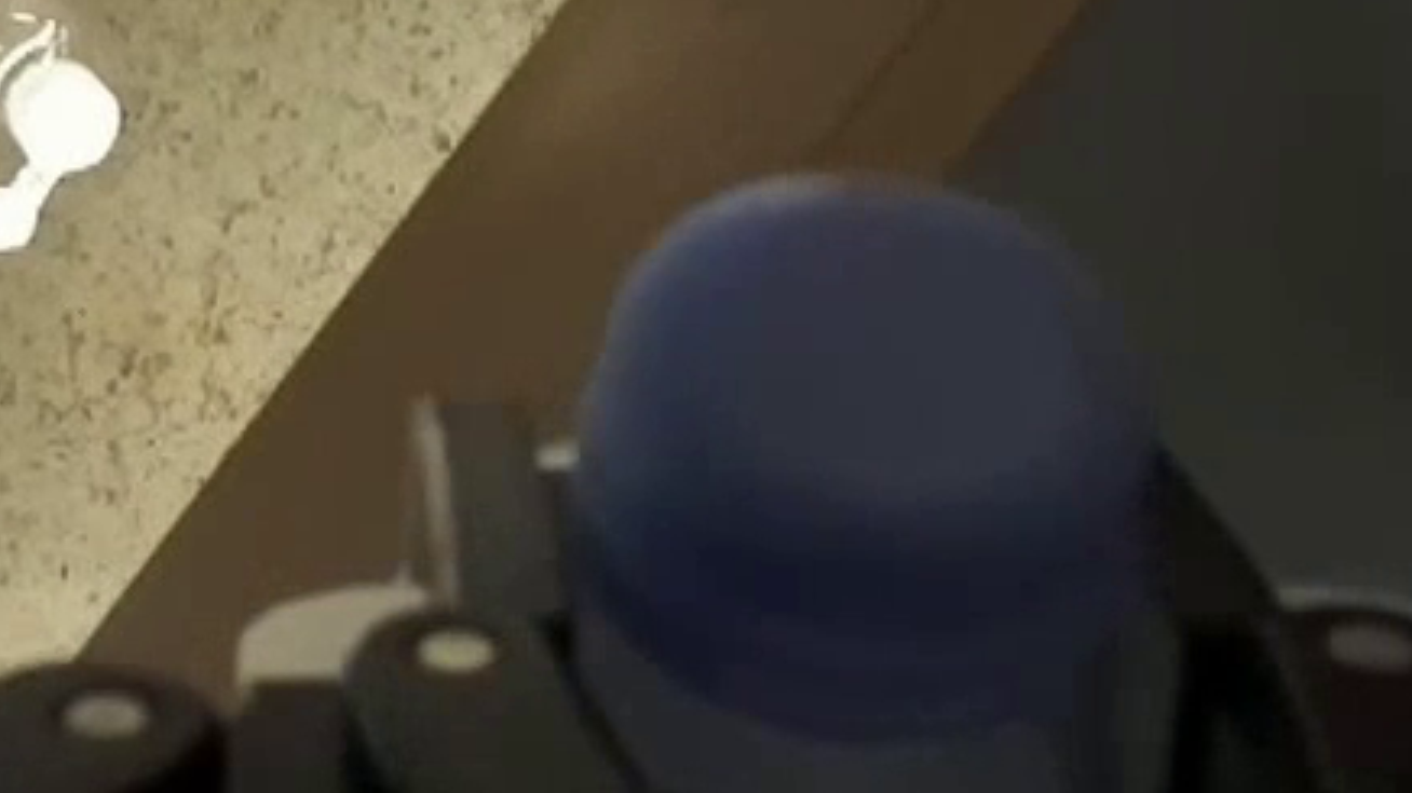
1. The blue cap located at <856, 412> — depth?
15.1 centimetres.
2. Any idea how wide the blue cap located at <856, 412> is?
The blue cap located at <856, 412>: about 3.6 centimetres.
